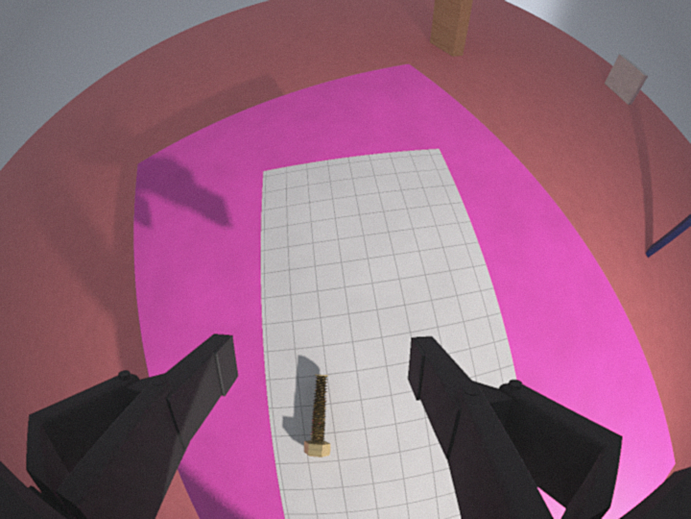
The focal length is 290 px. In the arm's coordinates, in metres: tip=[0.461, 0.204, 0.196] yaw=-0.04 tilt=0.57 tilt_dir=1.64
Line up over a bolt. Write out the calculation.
Bolt: pixel (319, 422)
Spot straight below the gripper: (340, 373)
Gap right in the picture: about -0.016 m
Gap up in the picture: about -0.042 m
Picture right, in the arm's axes = (cos(yaw), sin(yaw)) = (cos(-0.04), sin(-0.04)) = (0.999, -0.040)
Picture up, in the arm's axes = (-sin(yaw), cos(yaw)) = (0.040, 0.999)
Move = gap right * picture right + gap up * picture up = -0.016 * (0.999, -0.040) + (-0.042) * (0.040, 0.999) = (-0.018, -0.041) m
Target = tip + move = (0.461, 0.204) + (-0.018, -0.041) = (0.443, 0.163) m
Distance to move = sqrt((-0.018)^2 + (-0.041)^2) = 0.045 m
Already lined up (within 0.02 m)? 0.045 >= 0.02, so no
